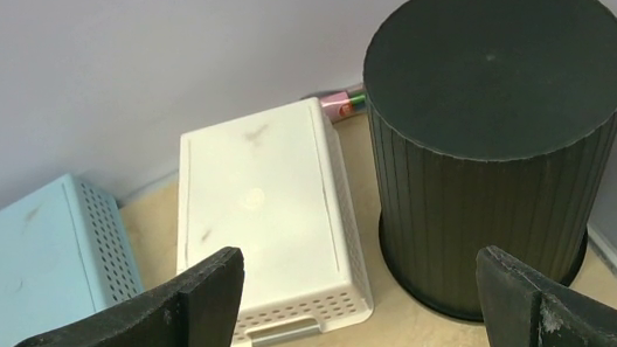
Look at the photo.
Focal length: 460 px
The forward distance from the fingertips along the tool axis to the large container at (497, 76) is 0.183 m.
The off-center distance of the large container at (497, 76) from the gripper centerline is 0.092 m to the right.
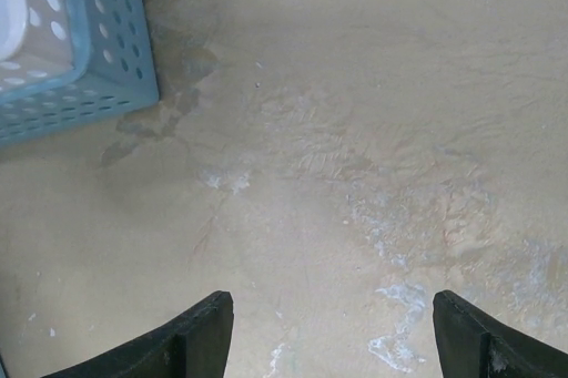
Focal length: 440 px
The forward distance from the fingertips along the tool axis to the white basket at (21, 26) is 0.114 m.
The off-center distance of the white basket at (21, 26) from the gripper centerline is 0.136 m to the left.
